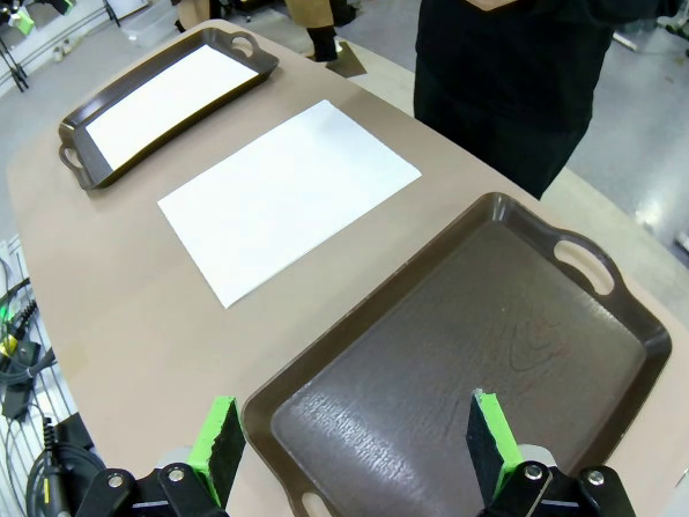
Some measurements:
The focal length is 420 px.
(1) Is the surface at (538, 109) less than 80 centimetres away from where the picture was taken?
Solution: Yes
(2) From where this photo was taken, how far away is the surface at (51, 109)?
Solution: ~254.2 centimetres
(3) Is the gap between the camera and the surface at (356, 24) smaller than 200 centimetres?
Solution: No
(4) How far away from the viewer does the surface at (245, 199) sit?
Solution: ~53.6 centimetres
(5) What is the direct line distance between the surface at (245, 199) and the surface at (51, 109)?
Solution: ~314.9 centimetres
(6) Let me know the depth of the surface at (541, 320).
Solution: ~40.3 centimetres
